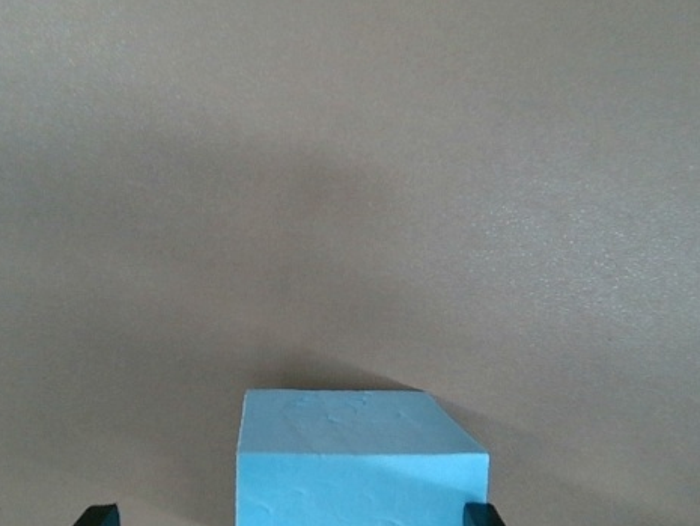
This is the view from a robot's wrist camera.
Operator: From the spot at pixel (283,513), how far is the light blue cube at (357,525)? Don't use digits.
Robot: Two centimetres.
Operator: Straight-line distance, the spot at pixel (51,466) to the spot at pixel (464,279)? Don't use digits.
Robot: Sixteen centimetres.
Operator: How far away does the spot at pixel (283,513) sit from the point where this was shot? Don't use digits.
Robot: Fourteen centimetres.
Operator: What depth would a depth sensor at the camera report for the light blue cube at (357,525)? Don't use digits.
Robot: Fourteen centimetres.
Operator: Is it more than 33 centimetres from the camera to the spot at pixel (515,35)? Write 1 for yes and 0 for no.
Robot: 0
